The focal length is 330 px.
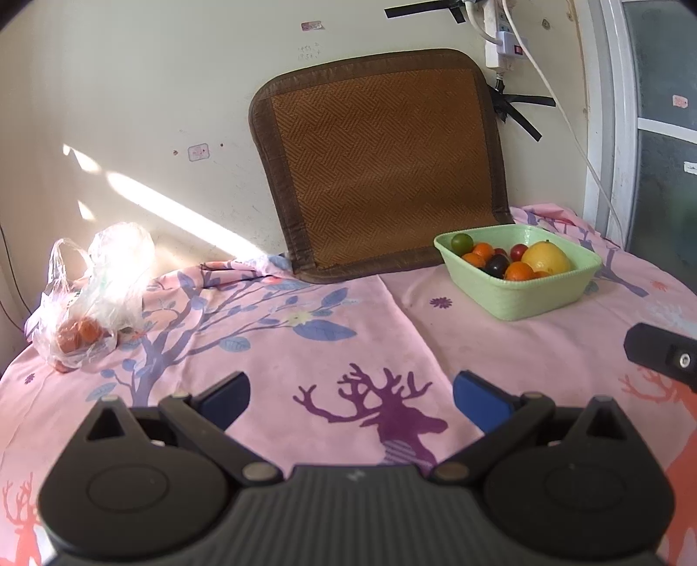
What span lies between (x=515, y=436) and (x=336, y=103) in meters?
0.475

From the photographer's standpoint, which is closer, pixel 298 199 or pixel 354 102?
pixel 354 102

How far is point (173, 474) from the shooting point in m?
0.053

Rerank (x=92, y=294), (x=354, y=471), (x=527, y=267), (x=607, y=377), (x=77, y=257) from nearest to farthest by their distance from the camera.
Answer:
(x=354, y=471)
(x=607, y=377)
(x=527, y=267)
(x=92, y=294)
(x=77, y=257)

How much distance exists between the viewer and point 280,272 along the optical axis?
483mm

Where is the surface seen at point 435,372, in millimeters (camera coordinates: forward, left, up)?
(262, -67, -61)

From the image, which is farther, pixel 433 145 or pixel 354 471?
pixel 433 145

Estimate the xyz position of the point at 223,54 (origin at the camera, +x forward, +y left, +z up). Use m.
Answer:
(0.353, 0.198, 0.368)

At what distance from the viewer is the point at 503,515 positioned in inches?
1.74

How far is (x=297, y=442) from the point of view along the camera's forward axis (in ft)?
0.719

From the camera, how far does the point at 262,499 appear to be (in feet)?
0.163

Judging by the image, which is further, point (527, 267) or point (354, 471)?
point (527, 267)

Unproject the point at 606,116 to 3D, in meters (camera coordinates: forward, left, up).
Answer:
(0.438, -0.520, 0.380)

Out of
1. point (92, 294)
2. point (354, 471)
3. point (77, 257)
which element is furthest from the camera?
point (77, 257)

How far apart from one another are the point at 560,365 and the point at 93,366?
520 millimetres

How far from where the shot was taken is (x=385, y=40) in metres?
0.384

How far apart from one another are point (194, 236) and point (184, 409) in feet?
1.577

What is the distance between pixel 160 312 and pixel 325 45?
478 mm

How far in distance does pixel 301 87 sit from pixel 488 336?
1.359 ft

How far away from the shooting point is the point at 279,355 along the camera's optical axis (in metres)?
0.312

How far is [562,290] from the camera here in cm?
29.7

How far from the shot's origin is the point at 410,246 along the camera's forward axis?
509mm

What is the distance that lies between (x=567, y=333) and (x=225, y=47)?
586mm
